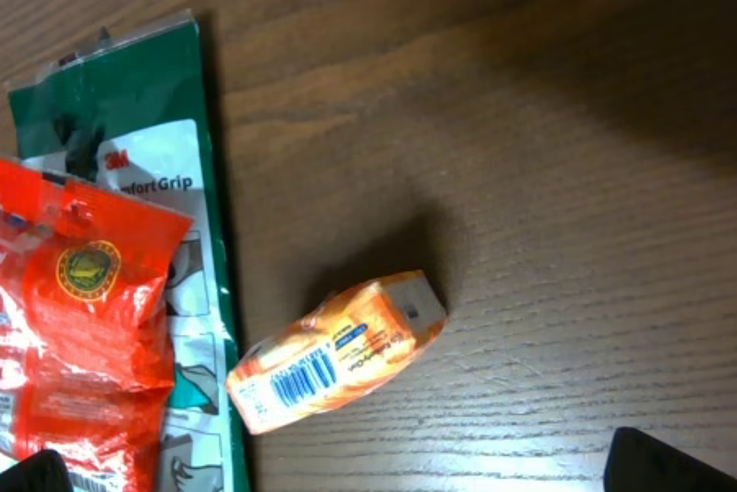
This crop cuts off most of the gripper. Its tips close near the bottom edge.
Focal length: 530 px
**In gripper coordinates, how is the long dark green pouch offset from the fingertips? Measure in millimeters. Answer in a sentence.**
In the tool frame, the long dark green pouch is offset from the fingertips by 105 millimeters to the left, 46 millimeters up and 195 millimeters forward.

**hmm, the red snack bag near [80, 242]... left of my hand or right? Answer in a sentence.**
Relative to the gripper, the red snack bag near [80, 242] is on the left.

**Report fingertip-to-packet near [314, 368] range. Measure in millimeters. Answer in a sentence.**
From the fingertips, the distance to the packet near [314, 368] comes to 84 millimeters.

**Need depth of the red snack bag near [80, 242] from the camera. Measure in millimeters. Answer in a sentence.**
From the look of it, the red snack bag near [80, 242] is 224 millimeters from the camera.

